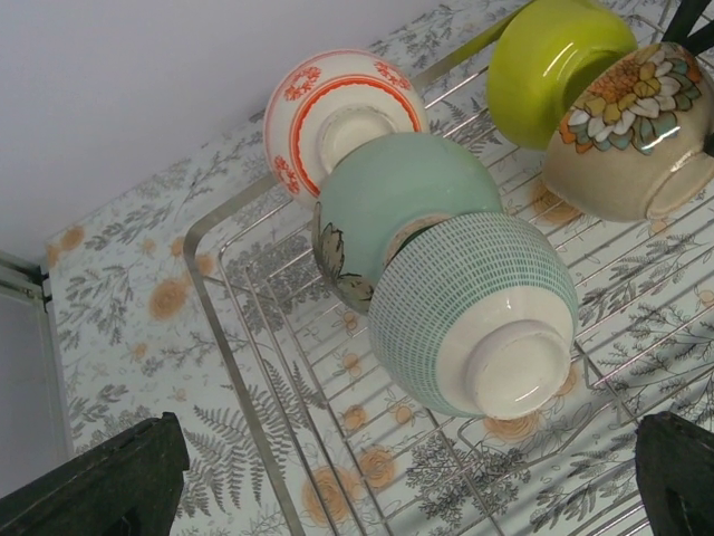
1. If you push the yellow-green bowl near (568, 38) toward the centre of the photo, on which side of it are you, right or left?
right
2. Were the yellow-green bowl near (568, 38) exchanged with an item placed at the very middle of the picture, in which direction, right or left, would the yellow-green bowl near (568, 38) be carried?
left
